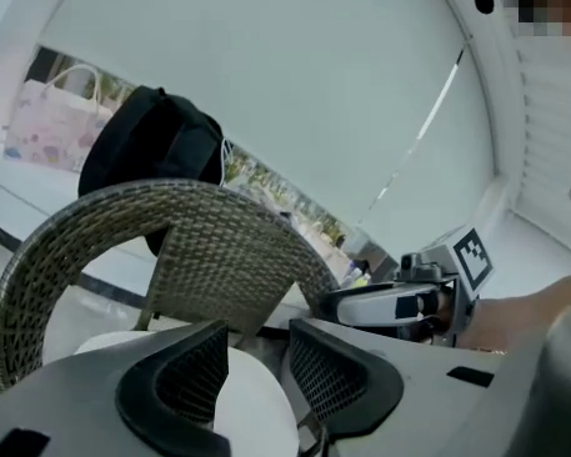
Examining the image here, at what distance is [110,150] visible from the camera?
10.11 inches

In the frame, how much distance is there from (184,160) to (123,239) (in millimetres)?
188

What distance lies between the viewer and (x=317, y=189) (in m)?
0.866

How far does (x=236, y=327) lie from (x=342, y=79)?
961 millimetres

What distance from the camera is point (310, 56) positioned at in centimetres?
58.1

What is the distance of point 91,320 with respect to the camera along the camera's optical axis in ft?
1.387

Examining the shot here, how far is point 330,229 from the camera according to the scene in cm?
98.3

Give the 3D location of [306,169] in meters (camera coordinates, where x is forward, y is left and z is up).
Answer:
(0.799, -0.095, 0.254)

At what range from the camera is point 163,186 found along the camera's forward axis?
217 millimetres

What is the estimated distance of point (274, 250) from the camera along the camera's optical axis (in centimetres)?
37.9

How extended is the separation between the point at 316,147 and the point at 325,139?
5.5cm

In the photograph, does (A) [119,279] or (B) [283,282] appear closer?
(B) [283,282]

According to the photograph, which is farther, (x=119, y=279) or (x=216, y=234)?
(x=119, y=279)

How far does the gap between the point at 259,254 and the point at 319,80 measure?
0.713 metres

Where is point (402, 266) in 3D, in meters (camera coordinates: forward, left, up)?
(0.231, -0.153, -0.049)

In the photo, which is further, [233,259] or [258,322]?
[258,322]

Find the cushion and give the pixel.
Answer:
(251, 410)

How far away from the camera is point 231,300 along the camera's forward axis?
1.207 feet
